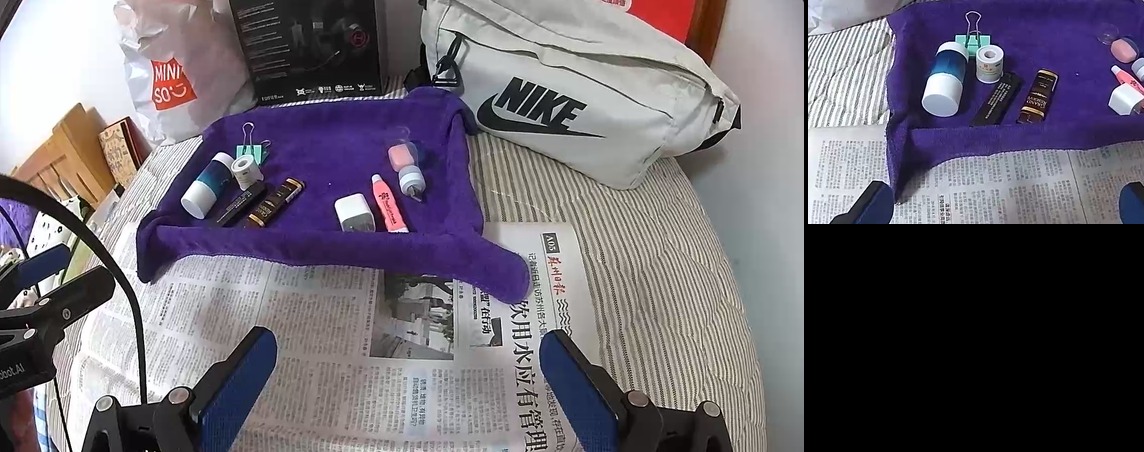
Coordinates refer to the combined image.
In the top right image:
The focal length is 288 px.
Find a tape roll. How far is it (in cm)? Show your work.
Position in the image: (989, 64)
Opposite edges: (988, 83), (990, 44)
Apparent span = sqrt((990 - 988)^2 + (83 - 44)^2) = 39 px
Physical span: about 4.2 cm
Depth = focal length * physical span / apparent span = 288 * 4.2 / 39 = 31.0 cm
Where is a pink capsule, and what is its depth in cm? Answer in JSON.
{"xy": [1123, 49], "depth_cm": 33.7}
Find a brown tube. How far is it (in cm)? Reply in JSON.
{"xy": [1038, 97], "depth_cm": 28.9}
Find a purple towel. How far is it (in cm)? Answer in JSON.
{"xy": [1049, 31], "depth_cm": 37.6}
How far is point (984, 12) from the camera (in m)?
0.366
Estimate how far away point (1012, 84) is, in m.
0.299
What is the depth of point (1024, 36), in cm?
36.8
